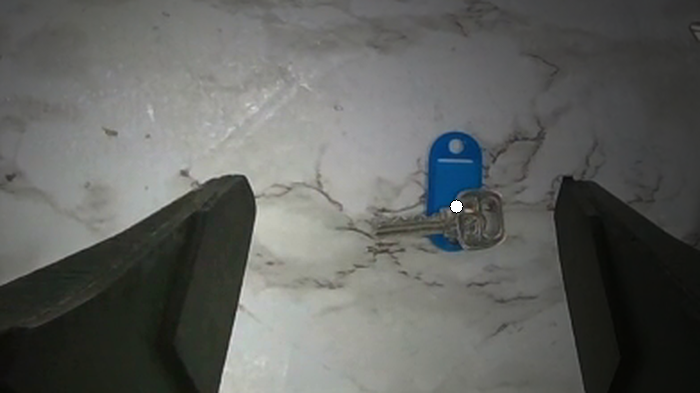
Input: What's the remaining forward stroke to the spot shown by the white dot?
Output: Approx. 7.2 centimeters.
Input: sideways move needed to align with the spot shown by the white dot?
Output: 1.6 centimeters right.
